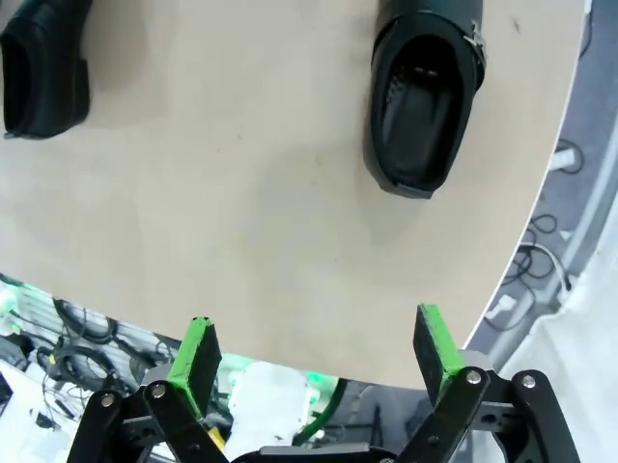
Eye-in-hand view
how far away is point (54, 190) from point (415, 161)
Use centimeters. Tell me briefly. Just about 42.9 cm.
Could you tell me how far apart point (66, 424) and point (311, 78) really are, in centimeters? Tell me briefly. 131.8 cm or so.
whether point (311, 78) is farther from the viewer than point (66, 424)
Answer yes or no. no
So is point (425, 182) further from the camera than 10 cm, would you say? Answer yes or no. yes
depth from camera for point (22, 164)
Use centimeters. Tell me briefly. It's 35.6 cm away.
how far is it point (284, 179) to point (22, 164)
Use centimeters. Tell me briefly. Looks like 37.4 cm.
